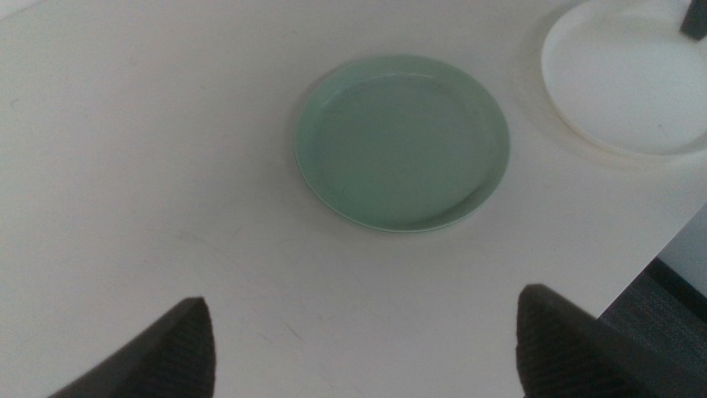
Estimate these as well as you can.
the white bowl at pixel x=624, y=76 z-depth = 19.6 in.
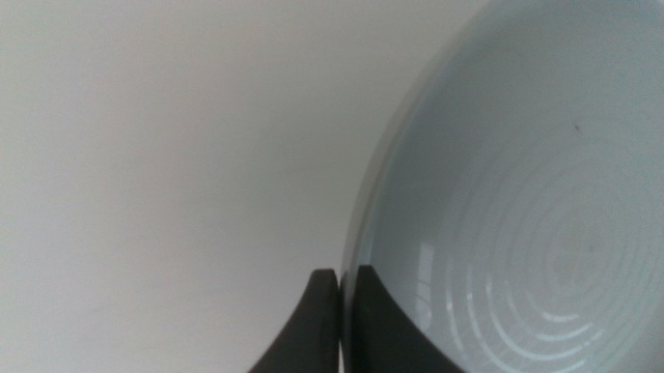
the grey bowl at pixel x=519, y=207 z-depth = 6.0 in.
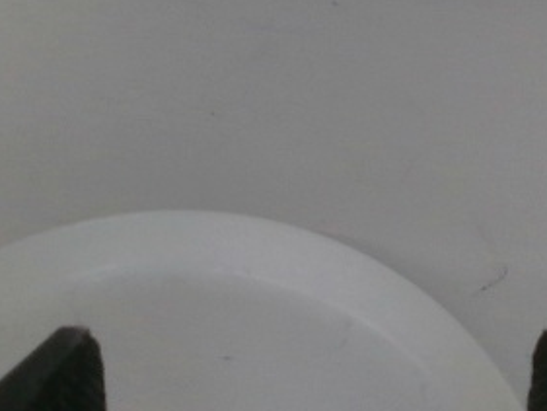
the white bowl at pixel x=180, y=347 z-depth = 10.1 in.
